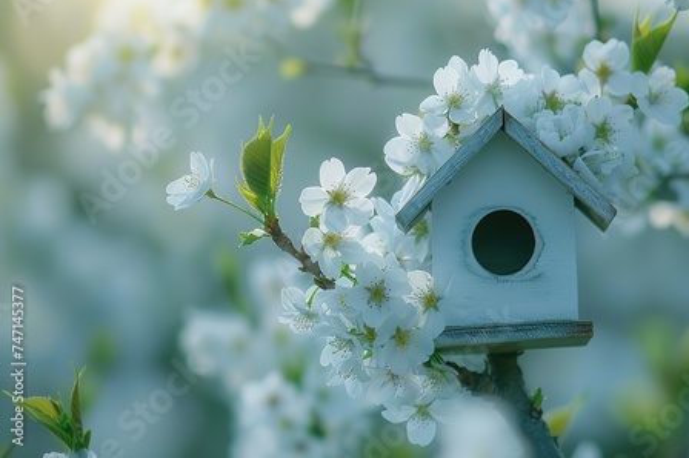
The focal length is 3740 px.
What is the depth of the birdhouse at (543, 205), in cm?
192.3
